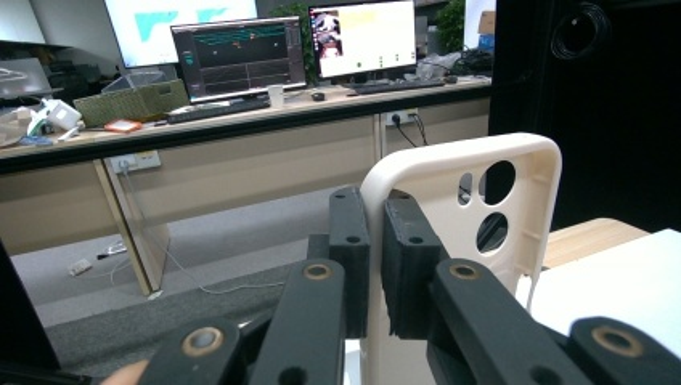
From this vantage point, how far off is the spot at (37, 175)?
1271 millimeters.

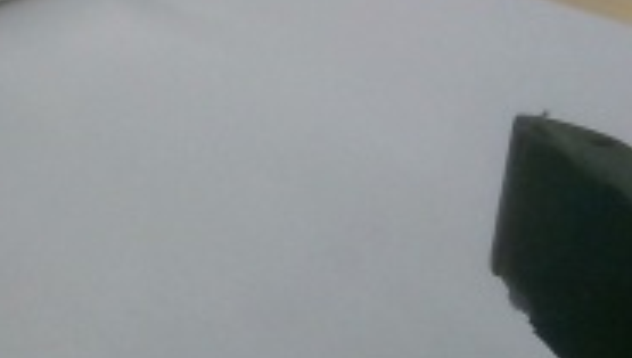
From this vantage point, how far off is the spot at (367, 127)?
329 millimeters.

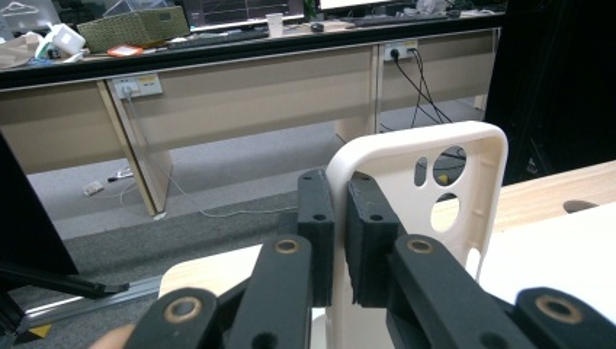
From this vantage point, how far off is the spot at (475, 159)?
176 millimeters.

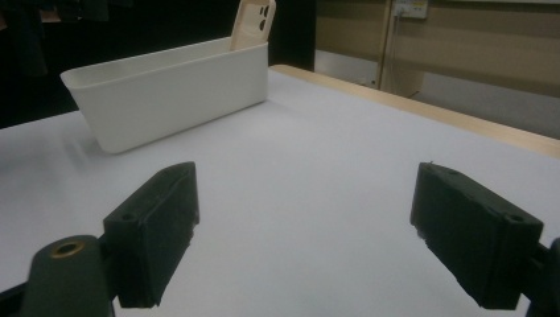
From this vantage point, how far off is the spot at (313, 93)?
516 millimeters.

